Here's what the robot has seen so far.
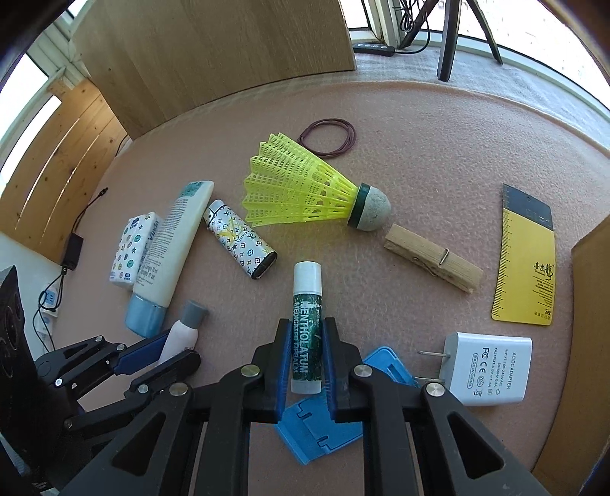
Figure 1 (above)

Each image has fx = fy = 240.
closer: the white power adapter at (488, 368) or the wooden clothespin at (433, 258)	the white power adapter
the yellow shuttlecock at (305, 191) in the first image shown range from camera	12.2 centimetres
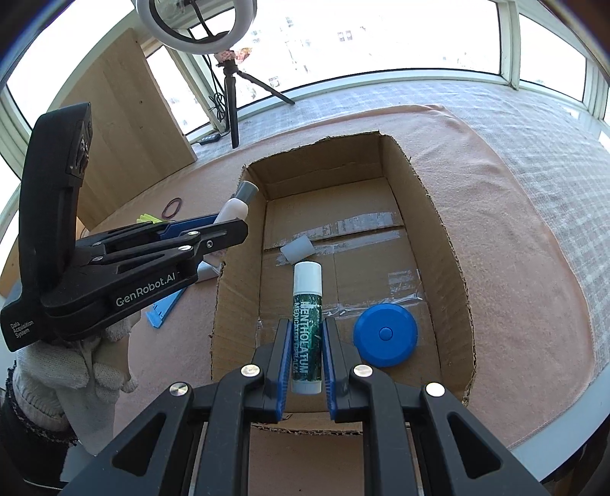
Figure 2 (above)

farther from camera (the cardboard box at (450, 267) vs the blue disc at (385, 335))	the blue disc
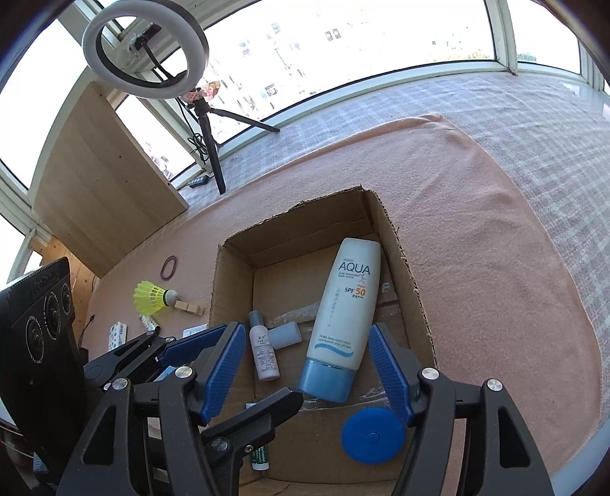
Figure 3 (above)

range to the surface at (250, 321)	23.5 centimetres
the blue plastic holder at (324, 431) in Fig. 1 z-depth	10.4 centimetres
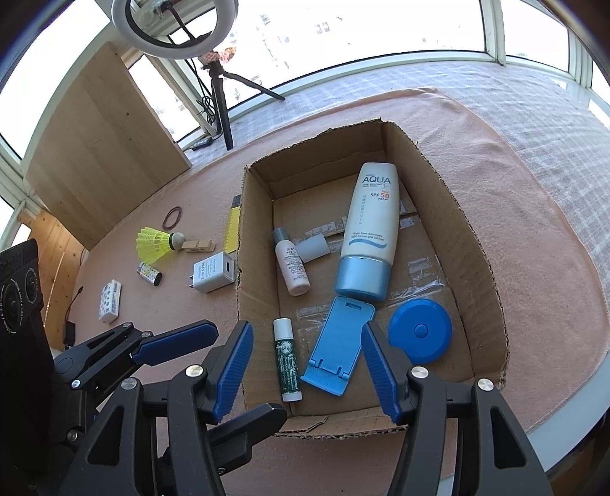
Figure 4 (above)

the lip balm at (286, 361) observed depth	17.8 centimetres
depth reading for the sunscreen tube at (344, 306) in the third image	18.7 centimetres
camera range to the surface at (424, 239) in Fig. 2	17.8 centimetres
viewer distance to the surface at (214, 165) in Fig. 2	41.5 centimetres
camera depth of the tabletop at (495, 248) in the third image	17.8 centimetres
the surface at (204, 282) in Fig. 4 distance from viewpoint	25.0 centimetres
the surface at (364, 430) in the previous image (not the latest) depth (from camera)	14.3 centimetres
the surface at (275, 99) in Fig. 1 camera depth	24.0 centimetres
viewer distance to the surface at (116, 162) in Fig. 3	35.8 centimetres
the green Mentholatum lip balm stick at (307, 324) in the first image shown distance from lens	11.7 centimetres
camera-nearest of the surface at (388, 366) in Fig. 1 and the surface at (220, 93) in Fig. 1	the surface at (388, 366) in Fig. 1
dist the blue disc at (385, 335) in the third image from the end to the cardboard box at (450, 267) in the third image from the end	6.8 centimetres
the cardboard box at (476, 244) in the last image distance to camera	12.5 centimetres
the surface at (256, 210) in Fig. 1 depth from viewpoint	13.0 centimetres
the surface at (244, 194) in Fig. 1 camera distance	18.7 centimetres
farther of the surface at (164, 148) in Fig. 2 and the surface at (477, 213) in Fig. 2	the surface at (164, 148) in Fig. 2
